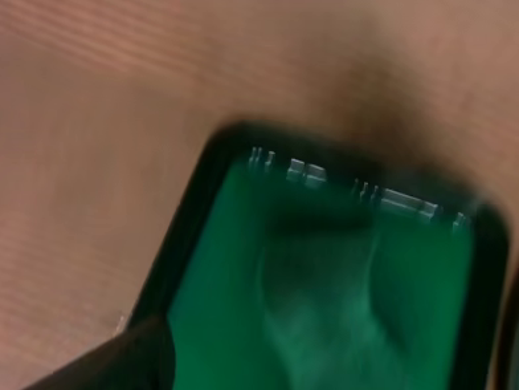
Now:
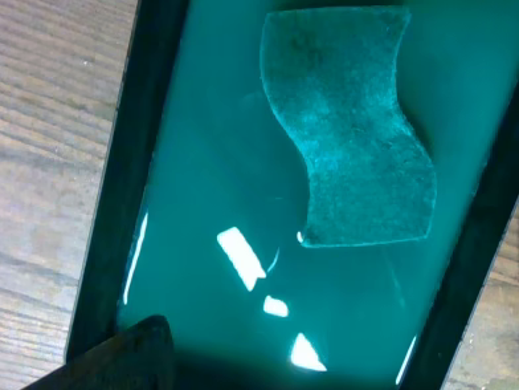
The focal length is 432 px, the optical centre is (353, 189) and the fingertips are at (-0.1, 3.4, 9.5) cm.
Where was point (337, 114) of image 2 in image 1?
[320, 322]
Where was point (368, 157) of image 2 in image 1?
[347, 361]
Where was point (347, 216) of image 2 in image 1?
out of view
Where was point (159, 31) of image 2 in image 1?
[176, 256]
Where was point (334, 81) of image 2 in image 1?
[317, 294]
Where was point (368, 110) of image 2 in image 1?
[346, 319]
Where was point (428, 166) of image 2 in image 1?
[400, 370]
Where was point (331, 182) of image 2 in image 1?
[314, 384]
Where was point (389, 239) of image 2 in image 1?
out of view
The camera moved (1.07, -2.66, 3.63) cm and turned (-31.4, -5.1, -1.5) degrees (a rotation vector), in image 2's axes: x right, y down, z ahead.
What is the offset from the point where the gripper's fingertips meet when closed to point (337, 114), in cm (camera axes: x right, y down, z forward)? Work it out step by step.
Match in image 1: (320, 322)
Lens distortion: small
With the camera's turn undone = (320, 322) rotated by (31.4, 5.1, 1.5) degrees = (359, 78)
Shift in y = 78 − 114 = -36 px
Pixels from centre = 78 − 189 = -111 px
Depth = (focal length × move down − pixels from centre × move ahead) ÷ shift = (432 × (-2.66) − (-111) × 3.63) ÷ (-36) = (-1149.12 − (-402.93)) ÷ (-36) = -746.19 ÷ (-36) = 20.7 cm
Right of the camera = (x − centre x) × depth ÷ focal length = (337 − 353) × 20.7 ÷ 432 = -0.8 cm
Down from the camera = (y − centre y) × depth ÷ focal length = (114 − 189) × 20.7 ÷ 432 = -3.6 cm
From the fingertips = (right, down, depth) − fingertips = (-0.8, -3.6, 20.7) − (-0.1, 3.4, 9.5) = (-0.7, -7.0, 11.2) cm
If I closed now, would that point be between the fingertips? no
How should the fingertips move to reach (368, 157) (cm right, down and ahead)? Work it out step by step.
Match in image 1: (347, 361)
Lens distortion: small
With the camera's turn undone = (347, 361) rotated by (31.4, 5.1, 1.5) degrees = (385, 116)
Shift in y = 116 − 157 = -41 px
Pixels from centre = 116 − 189 = -73 px
Depth = (focal length × move down − pixels from centre × move ahead) ÷ shift = (432 × (-2.66) − (-73) × 3.63) ÷ (-41) = (-1149.12 − (-264.99)) ÷ (-41) = -884.13 ÷ (-41) = 21.6 cm
Right of the camera = (x − centre x) × depth ÷ focal length = (368 − 353) × 21.6 ÷ 432 = 0.8 cm
Down from the camera = (y − centre y) × depth ÷ focal length = (157 − 189) × 21.6 ÷ 432 = -1.6 cm
From the fingertips = (right, down, depth) − fingertips = (0.8, -1.6, 21.6) − (-0.1, 3.4, 9.5) = (0.9, -5.0, 12.1) cm
If I closed now, would that point be between the fingertips? no
